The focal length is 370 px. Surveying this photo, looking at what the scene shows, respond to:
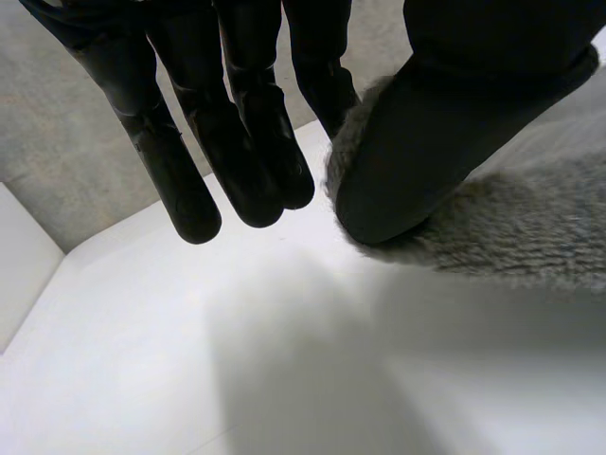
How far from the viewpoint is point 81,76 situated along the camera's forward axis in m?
0.57

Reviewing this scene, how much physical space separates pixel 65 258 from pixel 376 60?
64.9 centimetres

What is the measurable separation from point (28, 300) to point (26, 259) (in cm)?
7.9

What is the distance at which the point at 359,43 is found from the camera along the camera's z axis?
0.68 metres

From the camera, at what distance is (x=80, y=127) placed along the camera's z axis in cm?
59.0

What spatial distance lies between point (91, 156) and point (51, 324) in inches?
12.25

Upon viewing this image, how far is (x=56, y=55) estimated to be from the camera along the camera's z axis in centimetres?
54.8

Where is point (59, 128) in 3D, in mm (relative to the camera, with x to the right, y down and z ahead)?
(-387, -162, 582)

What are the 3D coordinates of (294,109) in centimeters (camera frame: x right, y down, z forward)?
(-1.8, -22.3, 68.3)

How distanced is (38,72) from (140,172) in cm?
19.8

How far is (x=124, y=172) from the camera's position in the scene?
25.00 inches

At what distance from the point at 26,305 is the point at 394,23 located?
74.1 centimetres

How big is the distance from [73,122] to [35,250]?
0.683 feet

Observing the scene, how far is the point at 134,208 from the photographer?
0.66 m

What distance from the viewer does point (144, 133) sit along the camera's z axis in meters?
0.12

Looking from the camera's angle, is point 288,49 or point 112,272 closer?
point 112,272

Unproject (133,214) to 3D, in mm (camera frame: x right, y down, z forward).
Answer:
(-301, -28, 657)

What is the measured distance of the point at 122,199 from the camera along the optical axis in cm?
64.9

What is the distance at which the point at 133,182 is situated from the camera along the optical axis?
64.4cm
